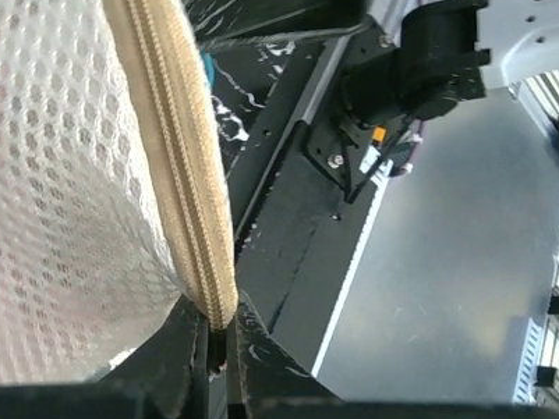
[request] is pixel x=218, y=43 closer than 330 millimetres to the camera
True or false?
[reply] True.
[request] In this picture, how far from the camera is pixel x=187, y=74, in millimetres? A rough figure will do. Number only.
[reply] 101
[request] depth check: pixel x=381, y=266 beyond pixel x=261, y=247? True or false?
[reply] True.
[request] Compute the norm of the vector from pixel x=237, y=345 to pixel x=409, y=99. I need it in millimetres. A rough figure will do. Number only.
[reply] 440
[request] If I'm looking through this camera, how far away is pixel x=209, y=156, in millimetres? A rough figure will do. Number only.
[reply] 104
